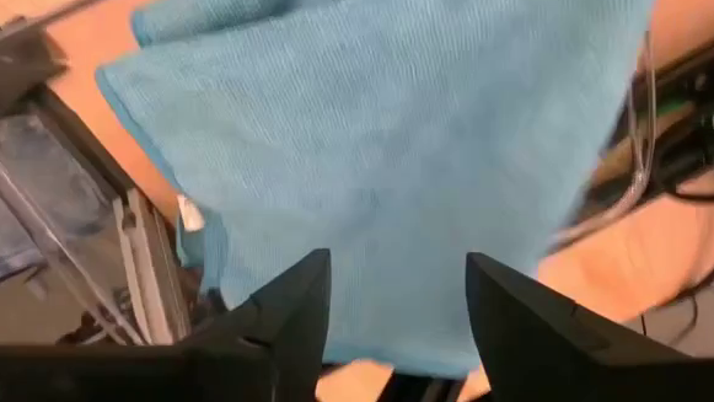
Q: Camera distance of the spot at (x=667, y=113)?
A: 0.244 meters.
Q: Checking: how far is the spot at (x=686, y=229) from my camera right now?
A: 0.277 meters.
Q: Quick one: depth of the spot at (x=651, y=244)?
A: 0.278 meters.
